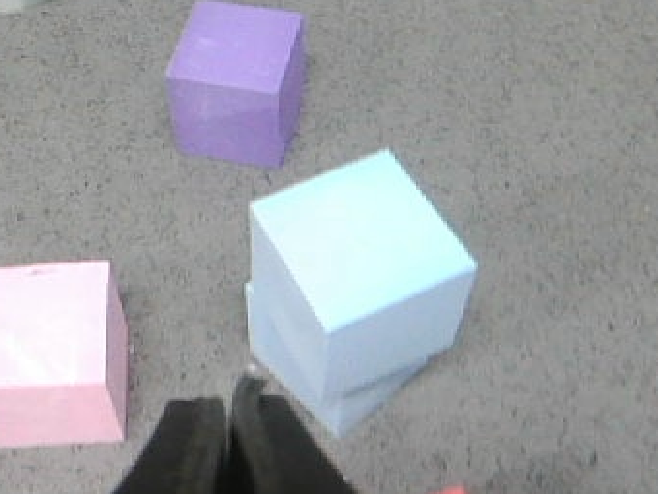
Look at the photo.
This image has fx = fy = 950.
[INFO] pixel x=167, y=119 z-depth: 532 mm
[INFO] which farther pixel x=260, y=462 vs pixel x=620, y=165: Pixel x=620, y=165
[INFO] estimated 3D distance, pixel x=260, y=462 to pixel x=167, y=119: 455 mm
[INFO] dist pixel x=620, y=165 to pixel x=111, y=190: 269 mm
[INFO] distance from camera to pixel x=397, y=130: 531 mm
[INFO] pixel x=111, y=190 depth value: 501 mm
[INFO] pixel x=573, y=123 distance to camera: 537 mm
